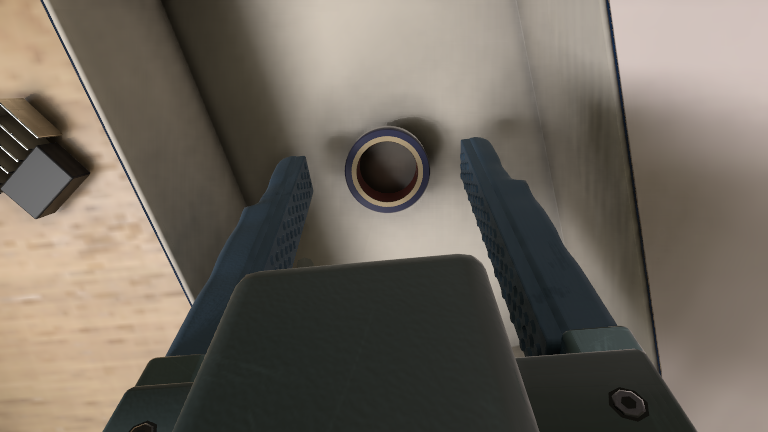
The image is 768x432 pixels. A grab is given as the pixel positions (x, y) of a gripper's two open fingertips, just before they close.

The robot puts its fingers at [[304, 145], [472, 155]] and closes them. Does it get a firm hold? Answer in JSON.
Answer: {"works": true}

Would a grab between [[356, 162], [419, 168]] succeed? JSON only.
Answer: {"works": false, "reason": "too_narrow"}

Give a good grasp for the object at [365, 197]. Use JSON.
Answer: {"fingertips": [[323, 157], [451, 174]]}

